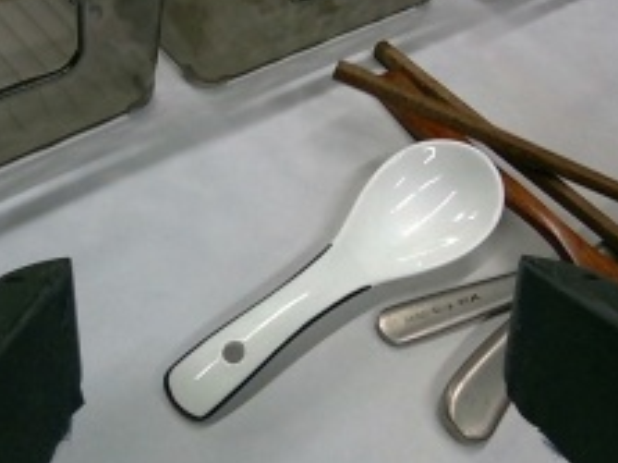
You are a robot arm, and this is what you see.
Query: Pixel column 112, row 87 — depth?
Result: 19.7 cm
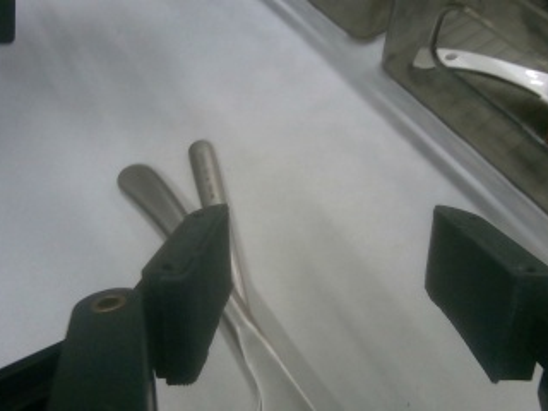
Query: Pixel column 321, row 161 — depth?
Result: 19.3 cm
